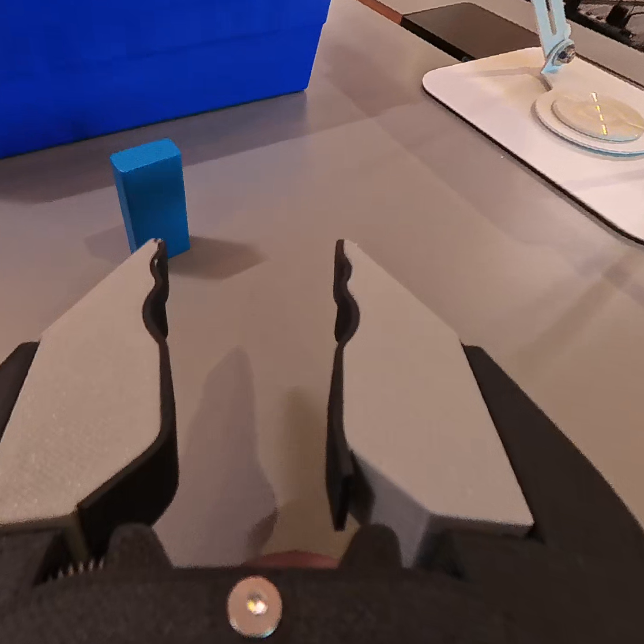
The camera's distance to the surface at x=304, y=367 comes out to twenty-one centimetres.
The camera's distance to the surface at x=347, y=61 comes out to forty centimetres.
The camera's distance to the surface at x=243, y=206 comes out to twenty-seven centimetres.
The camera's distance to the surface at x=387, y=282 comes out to eleven centimetres.
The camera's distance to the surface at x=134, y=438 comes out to seven centimetres.
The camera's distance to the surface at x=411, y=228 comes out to twenty-eight centimetres.
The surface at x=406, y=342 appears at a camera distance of ten centimetres.
